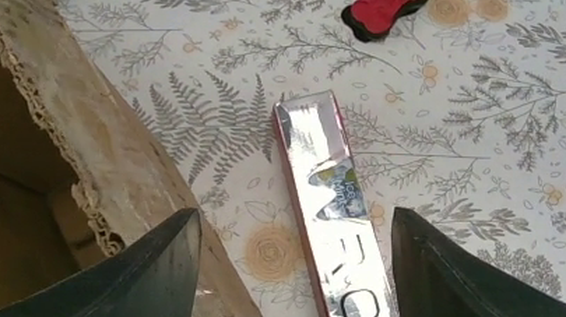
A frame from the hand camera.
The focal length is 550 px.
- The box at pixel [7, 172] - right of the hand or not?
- Nope
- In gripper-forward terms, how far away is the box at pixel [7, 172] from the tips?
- 13.6 centimeters from the fingertips.
